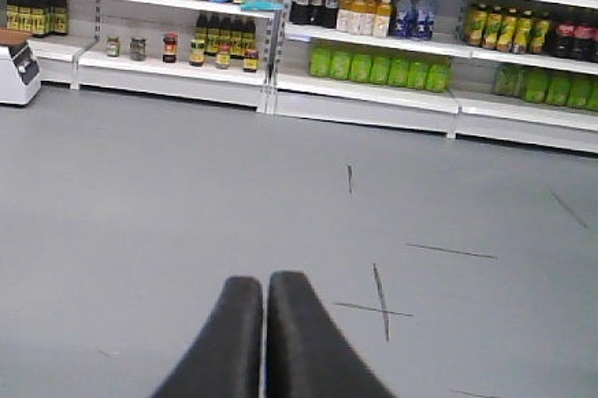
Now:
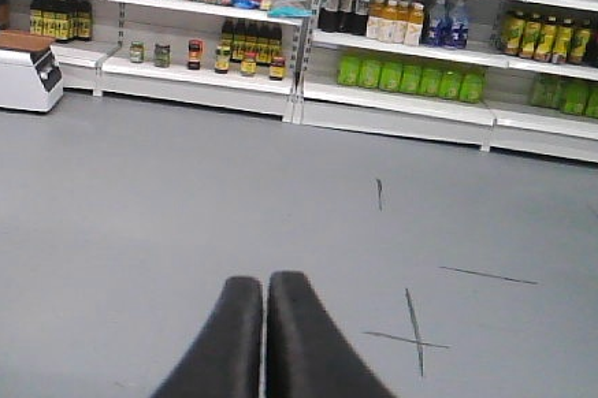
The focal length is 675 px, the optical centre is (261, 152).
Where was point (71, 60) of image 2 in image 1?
[48, 55]
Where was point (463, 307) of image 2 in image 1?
[427, 279]
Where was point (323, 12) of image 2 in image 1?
[295, 6]
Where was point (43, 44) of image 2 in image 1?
[20, 38]
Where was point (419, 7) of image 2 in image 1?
[386, 0]
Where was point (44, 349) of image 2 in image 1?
[31, 323]
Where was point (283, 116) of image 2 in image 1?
[257, 107]
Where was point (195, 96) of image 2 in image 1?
[170, 88]
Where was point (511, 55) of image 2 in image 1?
[474, 46]
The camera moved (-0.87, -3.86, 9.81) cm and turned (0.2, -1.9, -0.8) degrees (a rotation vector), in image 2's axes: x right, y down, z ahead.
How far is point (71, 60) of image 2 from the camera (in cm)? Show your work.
In image 1: (48, 55)
Lens distortion: small
Without the rotation = (48, 55) rotated by (-0.2, 1.9, 0.8) degrees = (74, 56)
Disparity in y = 56 - 60 = -4 px, too small to triangulate
Estimated depth: about 311.3 cm
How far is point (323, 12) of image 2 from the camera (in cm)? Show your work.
In image 1: (295, 6)
Lens distortion: small
Without the rotation = (295, 6) rotated by (-0.2, 1.9, 0.8) degrees = (319, 9)
Disparity in x = 319 - 323 = -4 px, too small to triangulate
Estimated depth: about 315.4 cm
